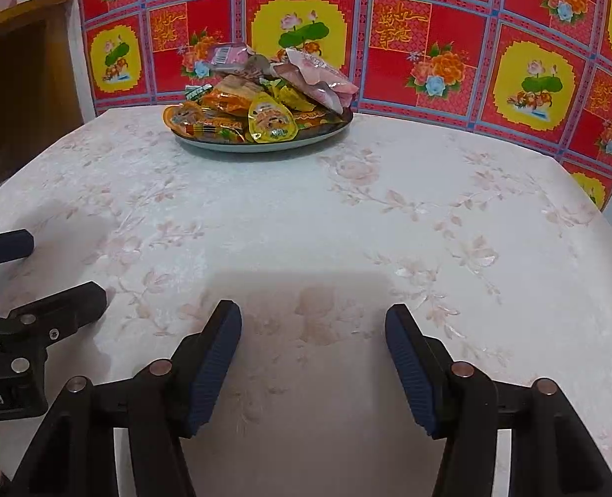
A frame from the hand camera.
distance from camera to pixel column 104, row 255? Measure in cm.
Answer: Depth: 15 cm.
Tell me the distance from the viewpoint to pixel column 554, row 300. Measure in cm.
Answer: Approximately 13 cm.
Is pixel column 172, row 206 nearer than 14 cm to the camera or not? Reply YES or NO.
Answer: NO
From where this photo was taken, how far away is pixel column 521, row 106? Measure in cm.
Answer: Close to 27 cm.
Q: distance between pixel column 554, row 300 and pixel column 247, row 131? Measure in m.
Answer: 0.25 m or so.
